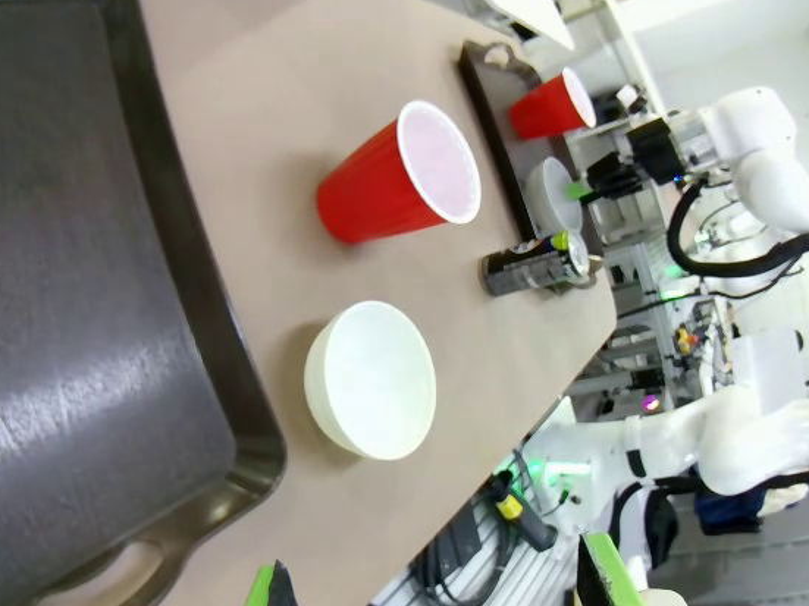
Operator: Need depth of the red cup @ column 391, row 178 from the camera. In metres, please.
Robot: It's 0.351 m away.
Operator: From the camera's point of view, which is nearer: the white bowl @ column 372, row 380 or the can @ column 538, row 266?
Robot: That would be the white bowl.
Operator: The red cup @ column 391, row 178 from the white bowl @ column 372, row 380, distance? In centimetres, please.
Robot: I'd say 14.1 cm.
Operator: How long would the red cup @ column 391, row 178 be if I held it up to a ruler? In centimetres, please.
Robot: Around 12.6 cm, longest side.
